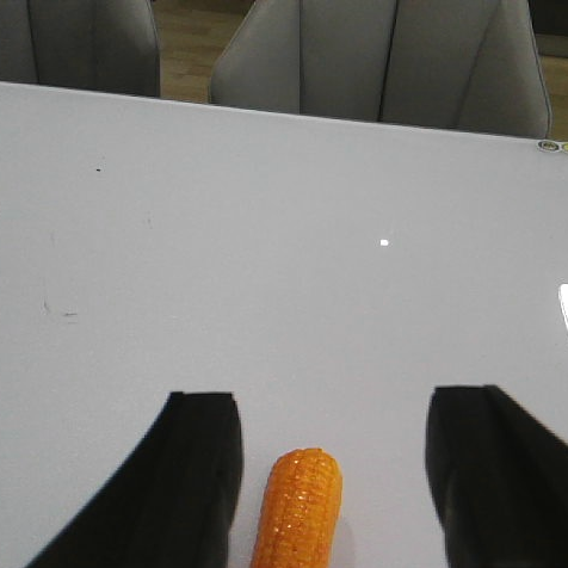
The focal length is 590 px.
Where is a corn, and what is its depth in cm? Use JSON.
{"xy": [298, 507], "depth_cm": 31.6}
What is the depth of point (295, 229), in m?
0.58
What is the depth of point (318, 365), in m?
0.45
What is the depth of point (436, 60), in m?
0.84
